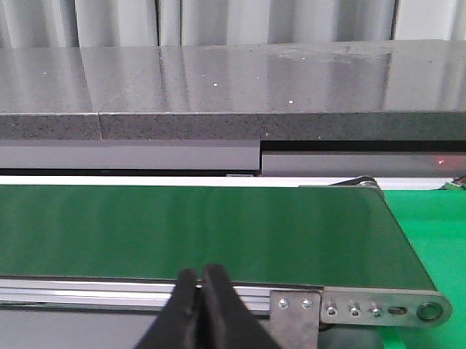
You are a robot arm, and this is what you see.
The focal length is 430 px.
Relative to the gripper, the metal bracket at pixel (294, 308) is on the right.
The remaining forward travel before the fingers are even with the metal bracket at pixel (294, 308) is 143 millimeters.
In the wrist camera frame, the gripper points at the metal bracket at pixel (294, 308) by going down.
